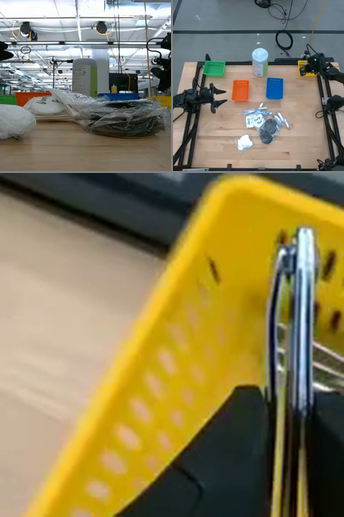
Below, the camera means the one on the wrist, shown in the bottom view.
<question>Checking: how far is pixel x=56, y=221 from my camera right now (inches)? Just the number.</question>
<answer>8.5</answer>
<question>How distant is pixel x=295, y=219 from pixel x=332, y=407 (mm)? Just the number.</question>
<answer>65</answer>
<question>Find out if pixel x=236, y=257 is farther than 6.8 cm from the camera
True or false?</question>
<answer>true</answer>
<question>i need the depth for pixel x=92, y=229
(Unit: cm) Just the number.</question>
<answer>21.4</answer>
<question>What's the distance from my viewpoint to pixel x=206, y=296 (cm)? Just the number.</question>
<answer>16.2</answer>
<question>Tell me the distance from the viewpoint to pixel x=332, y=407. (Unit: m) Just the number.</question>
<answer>0.095</answer>
